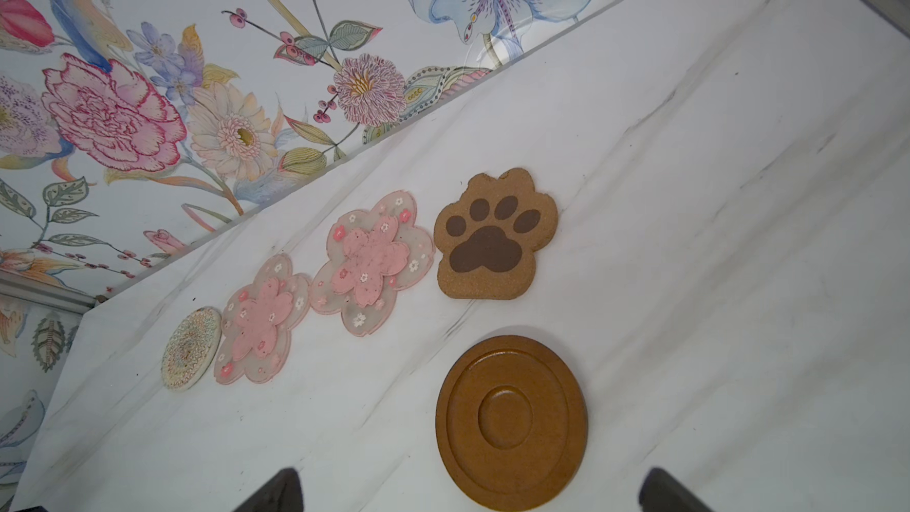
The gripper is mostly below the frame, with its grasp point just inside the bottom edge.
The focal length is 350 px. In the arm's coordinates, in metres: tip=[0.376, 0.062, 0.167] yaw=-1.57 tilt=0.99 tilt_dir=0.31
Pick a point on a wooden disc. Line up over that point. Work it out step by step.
Wooden disc: pixel (510, 422)
Going straight down, the gripper lands at: (562, 478)
Error right in the image ≈ -0.032 m
Error up in the image ≈ 0.033 m
Image right, in the arm's axes = (cos(yaw), sin(yaw)) = (cos(-1.57), sin(-1.57)) = (0.001, -1.000)
Image up, in the arm's axes = (-sin(yaw), cos(yaw)) = (1.000, 0.001)
Move = error right * image right + error up * image up = -0.032 * (0.001, -1.000) + 0.033 * (1.000, 0.001) = (0.033, 0.032) m
Target = tip + move = (0.376, 0.062) + (0.033, 0.032) = (0.409, 0.094) m
Length of the move = sqrt(0.033^2 + 0.032^2) = 0.046 m
Lined up before the move (within 0.02 m)? 0.046 >= 0.02, so no
